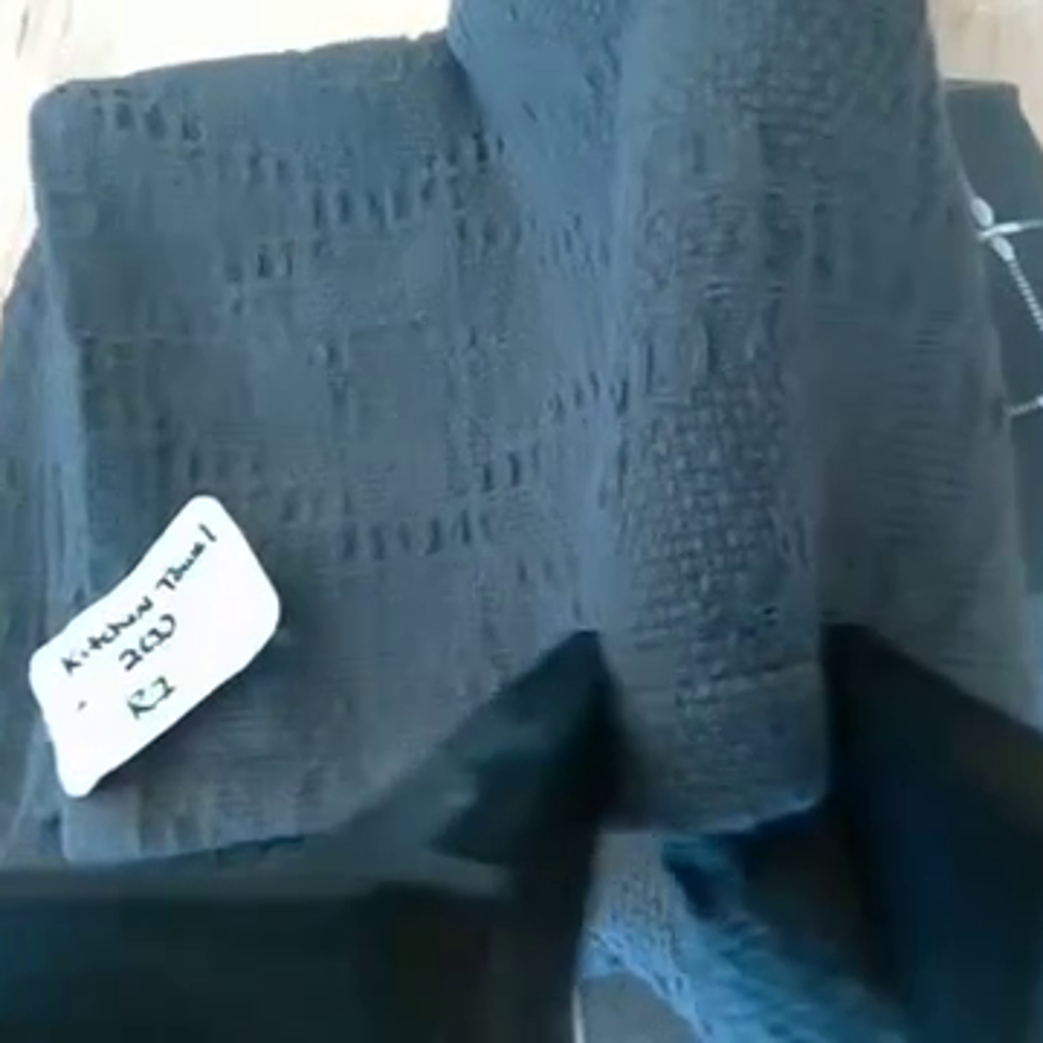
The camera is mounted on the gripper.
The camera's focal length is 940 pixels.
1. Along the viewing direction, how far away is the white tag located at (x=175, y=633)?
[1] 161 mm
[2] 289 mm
1
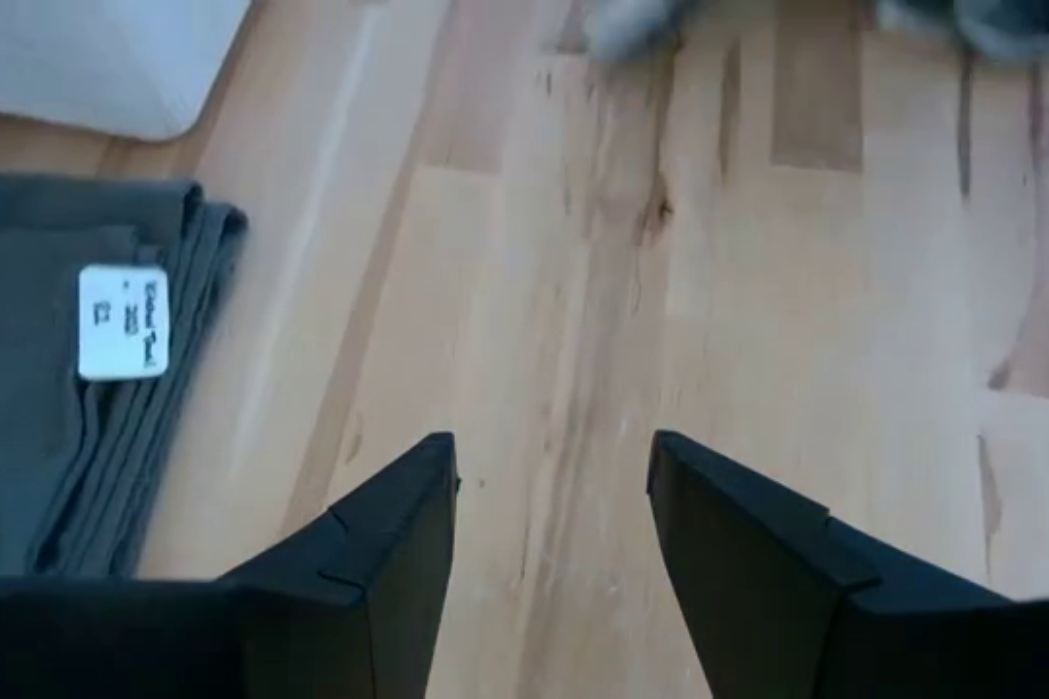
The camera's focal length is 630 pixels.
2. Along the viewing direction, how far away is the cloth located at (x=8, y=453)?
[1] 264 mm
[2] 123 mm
1
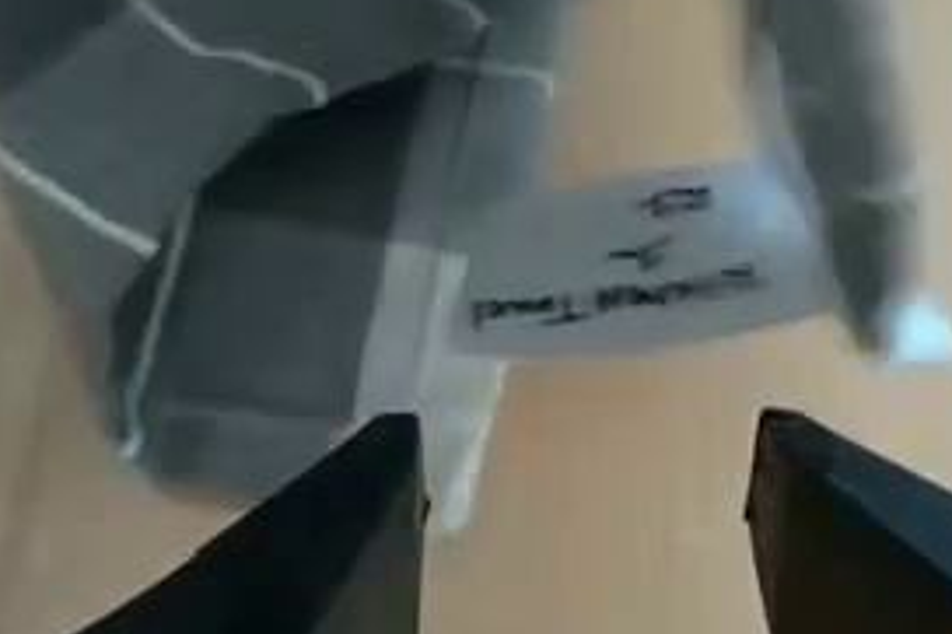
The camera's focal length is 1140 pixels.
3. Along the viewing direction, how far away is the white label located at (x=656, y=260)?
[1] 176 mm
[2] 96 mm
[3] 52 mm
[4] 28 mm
1
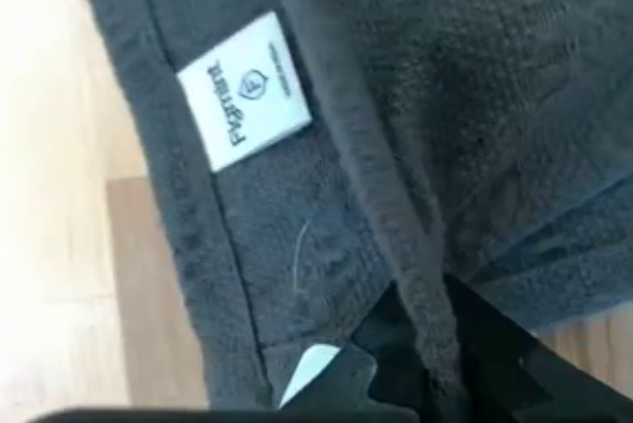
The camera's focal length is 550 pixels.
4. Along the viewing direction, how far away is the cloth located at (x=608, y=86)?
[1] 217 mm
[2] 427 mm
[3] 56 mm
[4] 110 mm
4
